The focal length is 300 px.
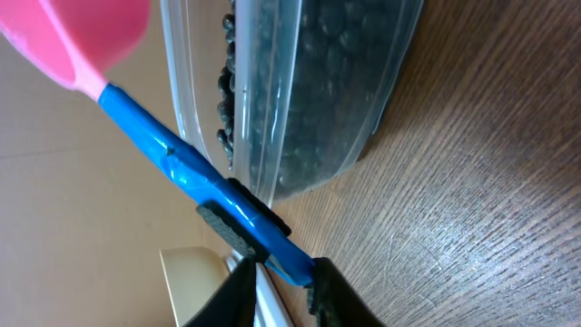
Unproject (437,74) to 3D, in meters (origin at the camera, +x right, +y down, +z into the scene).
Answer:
(0.055, -0.033, 0.109)

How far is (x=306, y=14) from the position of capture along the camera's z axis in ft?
0.260

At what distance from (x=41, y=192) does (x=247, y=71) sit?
0.589 metres

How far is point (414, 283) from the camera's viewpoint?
0.139 metres

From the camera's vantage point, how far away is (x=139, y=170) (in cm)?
55.5

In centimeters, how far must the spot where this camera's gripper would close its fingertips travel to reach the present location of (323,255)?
12.5

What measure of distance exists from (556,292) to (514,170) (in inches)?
1.51

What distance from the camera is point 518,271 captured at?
9.7 cm

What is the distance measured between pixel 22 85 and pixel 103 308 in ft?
1.942

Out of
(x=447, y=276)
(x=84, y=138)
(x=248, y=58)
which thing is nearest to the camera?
(x=248, y=58)

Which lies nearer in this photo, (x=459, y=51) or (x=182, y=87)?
(x=459, y=51)

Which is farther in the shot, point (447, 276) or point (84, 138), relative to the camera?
point (84, 138)

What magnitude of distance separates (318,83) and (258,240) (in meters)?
0.053

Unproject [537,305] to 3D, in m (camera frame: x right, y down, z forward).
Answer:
(0.081, 0.046, 0.094)

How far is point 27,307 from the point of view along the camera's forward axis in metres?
0.623

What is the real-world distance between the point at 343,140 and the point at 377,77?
0.028m

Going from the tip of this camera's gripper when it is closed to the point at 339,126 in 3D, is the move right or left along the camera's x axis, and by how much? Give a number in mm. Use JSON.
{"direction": "right", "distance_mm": 21}

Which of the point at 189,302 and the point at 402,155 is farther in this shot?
the point at 189,302

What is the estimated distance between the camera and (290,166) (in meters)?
0.117

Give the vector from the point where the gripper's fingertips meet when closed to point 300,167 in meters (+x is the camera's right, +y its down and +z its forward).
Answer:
(0.006, -0.033, 0.026)

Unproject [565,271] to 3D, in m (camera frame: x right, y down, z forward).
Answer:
(0.082, 0.032, 0.086)

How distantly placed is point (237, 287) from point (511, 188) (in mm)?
90

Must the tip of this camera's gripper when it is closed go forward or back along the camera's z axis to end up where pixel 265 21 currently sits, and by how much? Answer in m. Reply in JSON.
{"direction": "back", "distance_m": 0.029}

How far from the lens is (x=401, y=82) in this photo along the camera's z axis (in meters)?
0.123

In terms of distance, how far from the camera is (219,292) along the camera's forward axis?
0.225 ft

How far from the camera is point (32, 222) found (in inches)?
20.27

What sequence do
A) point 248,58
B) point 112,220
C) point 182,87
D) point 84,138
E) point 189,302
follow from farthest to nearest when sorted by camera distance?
point 112,220 > point 84,138 > point 189,302 > point 182,87 > point 248,58
